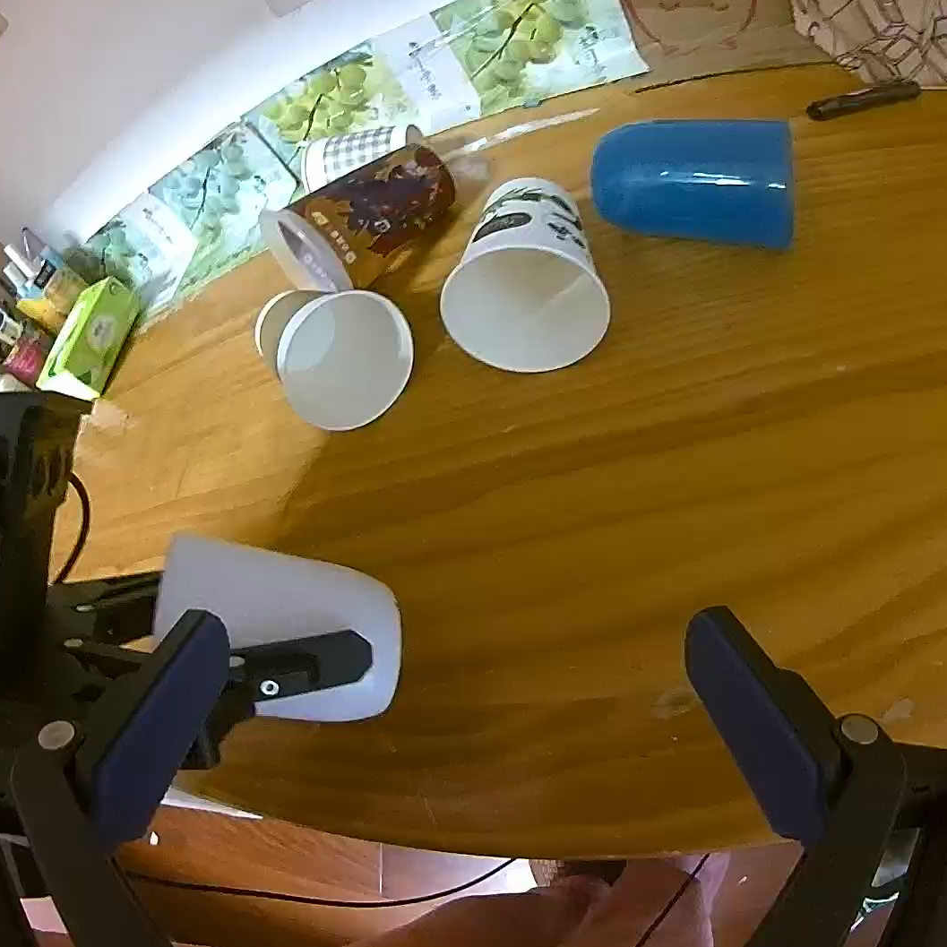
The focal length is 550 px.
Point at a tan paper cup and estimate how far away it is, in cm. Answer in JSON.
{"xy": [527, 299], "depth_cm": 22.8}
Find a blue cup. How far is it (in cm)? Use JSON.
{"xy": [671, 178], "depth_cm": 22.2}
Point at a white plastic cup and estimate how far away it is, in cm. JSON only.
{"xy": [338, 352], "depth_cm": 26.6}
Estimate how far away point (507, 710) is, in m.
0.191
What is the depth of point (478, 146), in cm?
39.5
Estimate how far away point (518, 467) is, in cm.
24.1
